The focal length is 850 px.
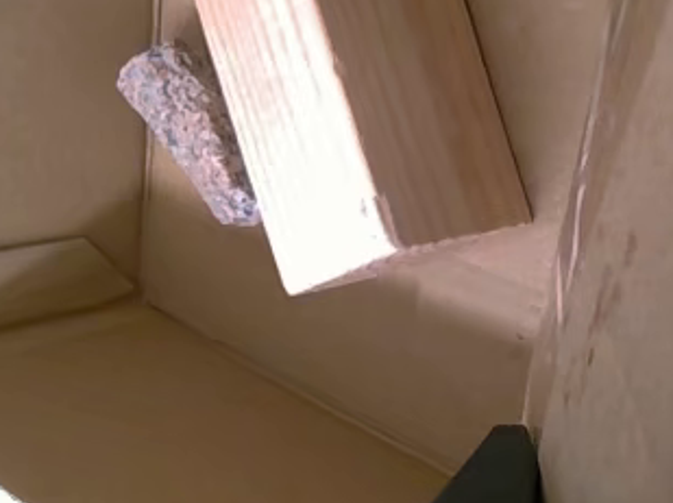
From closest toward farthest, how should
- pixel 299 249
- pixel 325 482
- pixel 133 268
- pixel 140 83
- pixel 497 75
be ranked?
pixel 299 249, pixel 497 75, pixel 325 482, pixel 140 83, pixel 133 268

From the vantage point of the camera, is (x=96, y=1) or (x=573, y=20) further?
(x=96, y=1)

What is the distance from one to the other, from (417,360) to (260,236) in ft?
0.244

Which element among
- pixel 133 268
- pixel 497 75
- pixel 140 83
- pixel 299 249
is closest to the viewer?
pixel 299 249

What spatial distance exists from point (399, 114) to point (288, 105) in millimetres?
25

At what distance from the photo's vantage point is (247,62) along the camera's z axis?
201 mm

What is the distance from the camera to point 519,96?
0.729 ft

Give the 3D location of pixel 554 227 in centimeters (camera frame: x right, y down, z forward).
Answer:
(5.8, -0.6, 22.1)

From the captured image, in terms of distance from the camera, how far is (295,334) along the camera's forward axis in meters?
0.296

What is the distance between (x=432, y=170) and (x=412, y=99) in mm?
17

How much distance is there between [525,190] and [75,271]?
0.590 feet

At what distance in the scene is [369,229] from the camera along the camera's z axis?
183 mm

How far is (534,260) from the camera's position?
22.7cm

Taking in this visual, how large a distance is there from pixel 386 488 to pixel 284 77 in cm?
12.3

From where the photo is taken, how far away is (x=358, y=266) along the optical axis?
186mm

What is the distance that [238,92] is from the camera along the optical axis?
0.204 meters

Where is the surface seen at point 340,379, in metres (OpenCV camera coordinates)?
(0.002, 0.043, 0.285)

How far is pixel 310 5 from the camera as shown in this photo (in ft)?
0.610

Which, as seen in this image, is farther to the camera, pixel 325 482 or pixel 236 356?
pixel 236 356

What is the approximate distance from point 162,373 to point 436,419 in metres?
0.100

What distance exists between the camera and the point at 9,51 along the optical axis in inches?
11.32

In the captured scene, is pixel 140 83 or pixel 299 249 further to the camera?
pixel 140 83

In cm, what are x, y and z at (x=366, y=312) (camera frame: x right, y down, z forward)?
(1.0, 2.0, 27.3)
